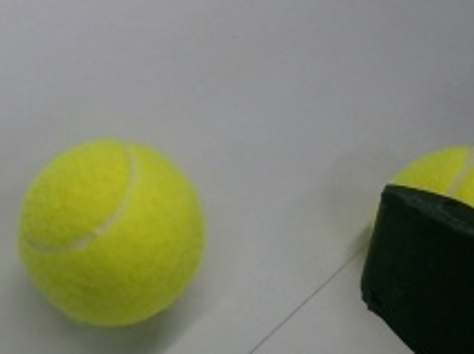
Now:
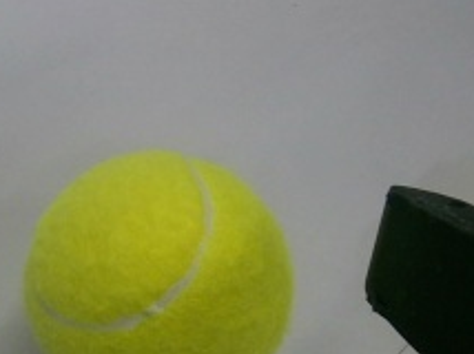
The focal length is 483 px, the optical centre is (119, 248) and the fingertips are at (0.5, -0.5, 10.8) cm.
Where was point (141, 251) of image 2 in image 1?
[89, 196]
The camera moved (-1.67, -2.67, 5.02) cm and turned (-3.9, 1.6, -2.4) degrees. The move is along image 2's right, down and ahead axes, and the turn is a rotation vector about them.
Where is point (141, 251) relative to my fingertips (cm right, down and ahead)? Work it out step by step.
Same point in image 1: (89, 196)
Lens distortion: small
Without the rotation = (89, 196) rotated by (3.9, -1.6, 2.4) degrees = (78, 161)
Parallax in y = 161 − 251 = -90 px
Pixels from centre = 161 − 248 = -87 px
Depth = (focal length × move down − pixels from centre × move ahead) / parallax = (483 × (-2.67) − (-87) × 5.02) / (-90) = (-1289.61 − (-436.74)) / (-90) = -852.87 / (-90) = 9.5 cm
Right of the camera = (x − centre x) × depth / focal length = (141 − 119) × 9.5 / 483 = 0.4 cm
Down from the camera = (y − centre y) × depth / focal length = (251 − 248) × 9.5 / 483 = 0.1 cm
Offset = (right, down, depth) − fingertips = (0.4, 0.1, 9.5) − (0.5, -0.5, 10.8) = (-0.1, 0.6, -1.3) cm
Between the fingers? yes
